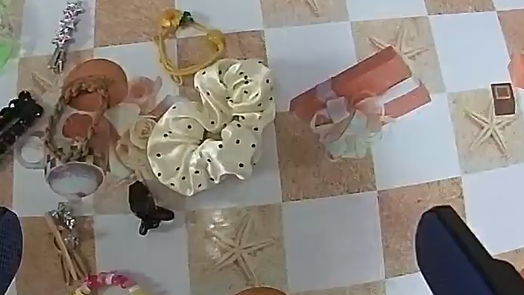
### For someone standing opposite the camera and facing it, is the black hair clip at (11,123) to their right or left of the scrunchie?
right

### If the black hair clip slid steadily rightward across the picture while the scrunchie stayed put, would their side-to-side gap shrink at first?
yes

